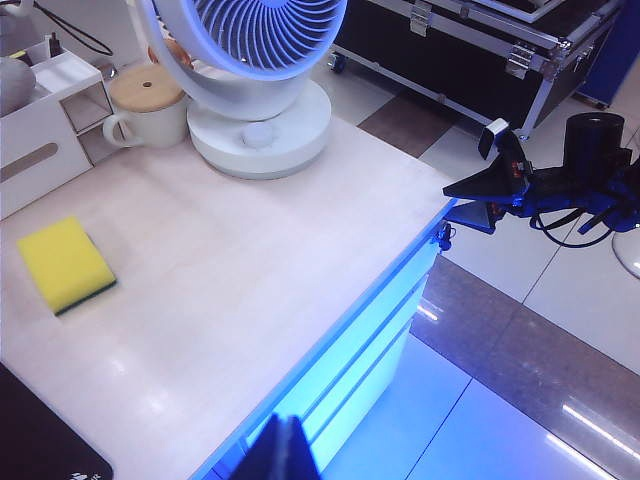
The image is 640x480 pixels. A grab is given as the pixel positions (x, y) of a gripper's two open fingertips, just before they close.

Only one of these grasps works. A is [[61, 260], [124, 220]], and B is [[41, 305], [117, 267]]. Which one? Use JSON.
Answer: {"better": "B", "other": "finger_hits_object"}

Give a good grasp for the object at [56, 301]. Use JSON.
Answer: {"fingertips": [[28, 288], [108, 248]]}

